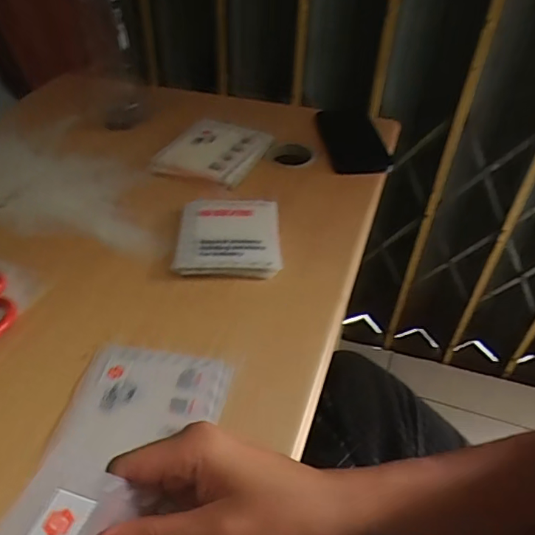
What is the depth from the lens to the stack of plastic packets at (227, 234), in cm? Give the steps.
Edge pixels: (177, 240), (280, 240)
Real span across the line of sight ≈ 10.7 cm
Span in the image = 280 - 177 = 103 px
Focal length ≈ 490 px
Distance from the camera = focal length × real span / span in the image = 490 × 10.7 / 103 = 50.9 cm
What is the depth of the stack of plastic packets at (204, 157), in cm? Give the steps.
Edge pixels: (151, 168), (272, 137)
Real span across the line of sight ≈ 16.1 cm
Span in the image = √((272 - 151)² + (168 - 137)²) = 125 px
Distance from the camera = focal length × real span / span in the image = 490 × 16.1 / 125 = 63.1 cm
